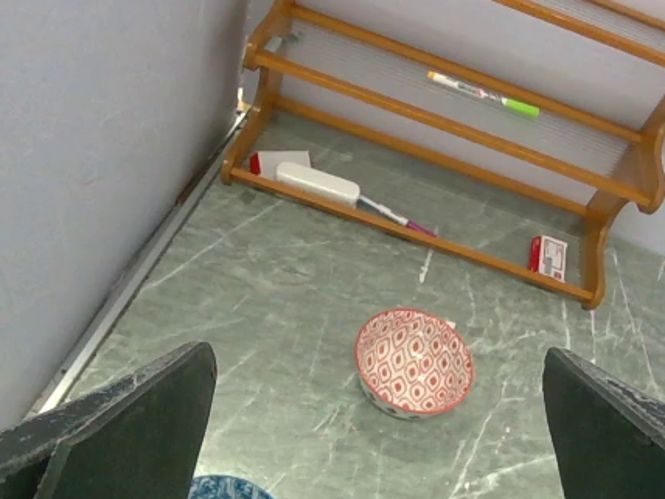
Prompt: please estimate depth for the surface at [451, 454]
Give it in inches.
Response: Somewhere near 22.6 inches.

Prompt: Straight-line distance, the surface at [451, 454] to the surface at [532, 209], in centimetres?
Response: They're about 41.6 centimetres apart.

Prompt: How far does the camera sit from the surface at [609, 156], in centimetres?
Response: Looks like 77.9 centimetres.

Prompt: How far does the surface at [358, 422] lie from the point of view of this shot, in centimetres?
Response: It's roughly 57.9 centimetres from the lens.

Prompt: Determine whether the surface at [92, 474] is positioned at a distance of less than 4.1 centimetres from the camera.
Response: No.

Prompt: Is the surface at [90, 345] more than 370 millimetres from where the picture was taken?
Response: Yes.

